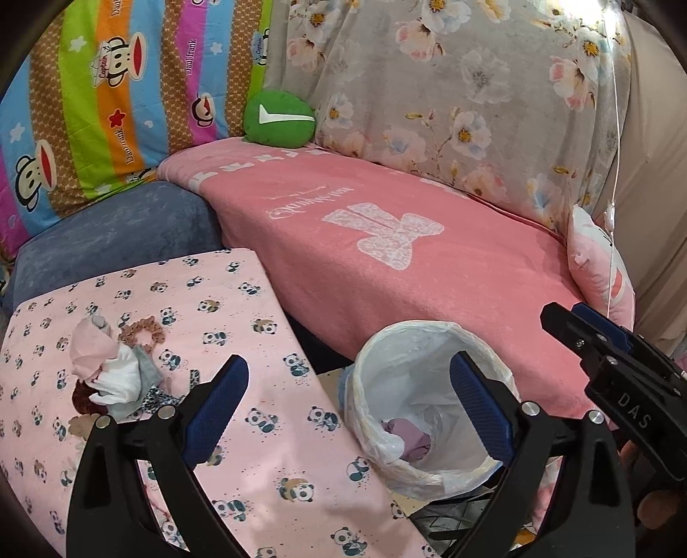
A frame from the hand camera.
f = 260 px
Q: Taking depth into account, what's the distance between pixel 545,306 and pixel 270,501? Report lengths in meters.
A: 0.285 m
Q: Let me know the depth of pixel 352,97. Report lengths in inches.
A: 35.2 in
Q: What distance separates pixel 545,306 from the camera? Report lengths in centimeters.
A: 13.1 cm
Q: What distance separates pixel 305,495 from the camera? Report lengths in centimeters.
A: 19.3 cm
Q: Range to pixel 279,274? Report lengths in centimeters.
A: 56.8 cm
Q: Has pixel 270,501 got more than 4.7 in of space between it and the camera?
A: Yes
